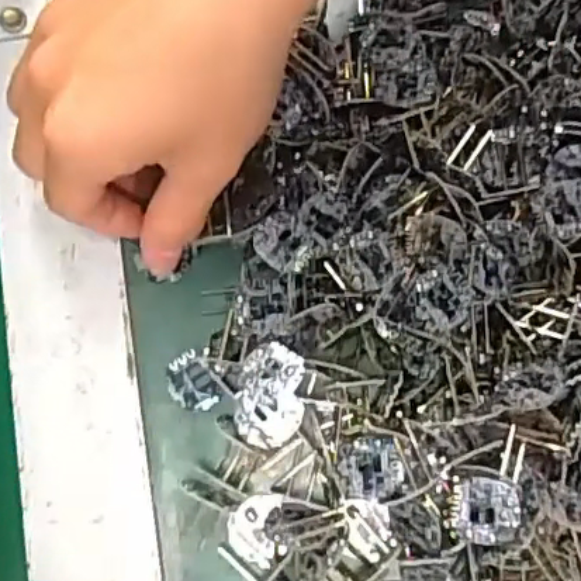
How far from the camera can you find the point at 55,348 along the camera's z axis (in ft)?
1.067

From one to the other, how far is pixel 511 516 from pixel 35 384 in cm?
18.9

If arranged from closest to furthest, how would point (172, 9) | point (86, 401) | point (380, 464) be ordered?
point (172, 9)
point (380, 464)
point (86, 401)

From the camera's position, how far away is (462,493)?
11.16 inches

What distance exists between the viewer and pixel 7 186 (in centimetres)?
33.3

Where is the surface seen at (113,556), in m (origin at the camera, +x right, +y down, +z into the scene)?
(-0.067, 0.101, 0.309)

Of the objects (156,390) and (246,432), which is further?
(156,390)

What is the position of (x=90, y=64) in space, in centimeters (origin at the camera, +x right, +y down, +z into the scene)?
(-6.2, -7.0, 24.3)

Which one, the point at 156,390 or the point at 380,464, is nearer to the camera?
the point at 380,464

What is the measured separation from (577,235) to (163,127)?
6.47 inches

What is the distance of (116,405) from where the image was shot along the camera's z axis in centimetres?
32.1

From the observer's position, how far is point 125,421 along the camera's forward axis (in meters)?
0.320

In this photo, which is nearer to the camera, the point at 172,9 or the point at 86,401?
the point at 172,9

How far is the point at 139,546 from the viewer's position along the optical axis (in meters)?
0.310

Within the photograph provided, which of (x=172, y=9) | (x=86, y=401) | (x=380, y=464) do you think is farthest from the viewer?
(x=86, y=401)

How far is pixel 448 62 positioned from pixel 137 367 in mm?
178

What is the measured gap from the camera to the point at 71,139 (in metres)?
0.250

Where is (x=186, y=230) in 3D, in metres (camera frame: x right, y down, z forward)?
(-0.038, -0.022, 0.289)

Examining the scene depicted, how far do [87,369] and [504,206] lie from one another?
0.178 m

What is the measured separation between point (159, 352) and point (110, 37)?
13.2cm

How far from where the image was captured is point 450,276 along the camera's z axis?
0.283 meters

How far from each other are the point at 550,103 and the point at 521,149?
30 mm

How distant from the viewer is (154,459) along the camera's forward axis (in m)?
0.318
